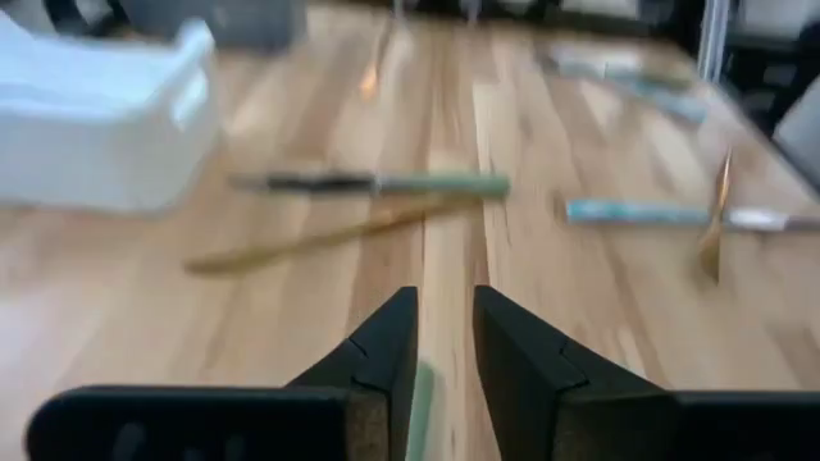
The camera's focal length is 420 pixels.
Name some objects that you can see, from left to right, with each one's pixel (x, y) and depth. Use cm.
1. white plastic basket: [85, 123], 22.3 cm
2. small wooden brush: [233, 263], 25.7 cm
3. blue handled tool: [578, 211], 31.2 cm
4. small wooden brush: [709, 247], 30.6 cm

